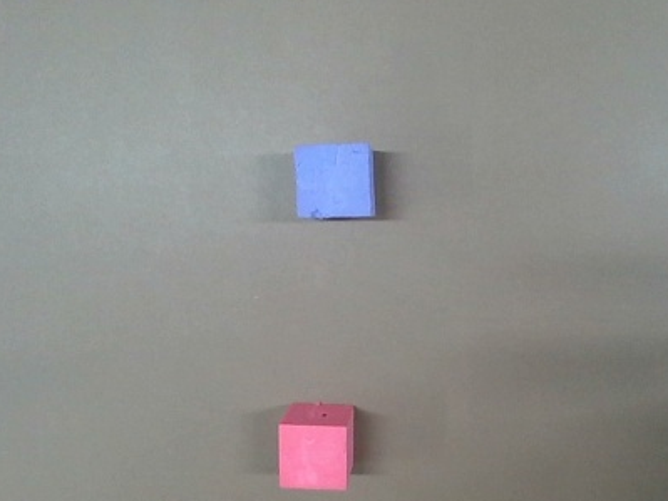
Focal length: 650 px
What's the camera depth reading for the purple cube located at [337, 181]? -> roughly 54.0 centimeters
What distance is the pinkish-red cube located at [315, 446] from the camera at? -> roughly 55.8 centimeters
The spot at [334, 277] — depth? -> roughly 60.4 centimeters
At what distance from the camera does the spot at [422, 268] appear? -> roughly 59.4 centimeters
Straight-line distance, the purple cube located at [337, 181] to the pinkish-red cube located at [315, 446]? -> roughly 22.8 centimeters
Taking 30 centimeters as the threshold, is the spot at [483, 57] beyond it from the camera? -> yes
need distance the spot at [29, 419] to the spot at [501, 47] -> roughly 56.6 centimeters
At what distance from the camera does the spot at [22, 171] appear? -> roughly 63.3 centimeters
